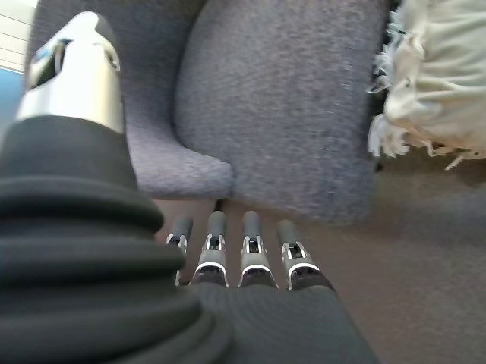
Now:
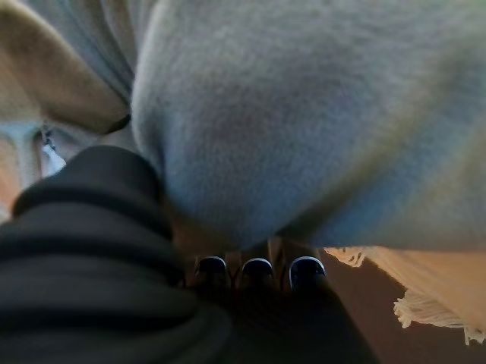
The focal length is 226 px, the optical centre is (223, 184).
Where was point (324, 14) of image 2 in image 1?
out of view
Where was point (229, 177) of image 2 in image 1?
out of view
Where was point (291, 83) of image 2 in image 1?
out of view
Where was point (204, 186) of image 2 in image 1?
out of view
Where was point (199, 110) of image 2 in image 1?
out of view
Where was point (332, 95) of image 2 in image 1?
out of view
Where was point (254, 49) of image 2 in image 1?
out of view
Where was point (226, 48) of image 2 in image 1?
out of view
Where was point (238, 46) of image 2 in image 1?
out of view
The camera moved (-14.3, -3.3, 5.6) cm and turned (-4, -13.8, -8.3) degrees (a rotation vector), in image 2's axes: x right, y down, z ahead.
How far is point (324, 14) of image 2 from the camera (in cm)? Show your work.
Match in image 1: out of view, so can't triangulate
Depth ≈ 4.8 cm
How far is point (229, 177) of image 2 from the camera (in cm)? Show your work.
Match in image 1: out of view, so can't triangulate
Depth ≈ 7.1 cm
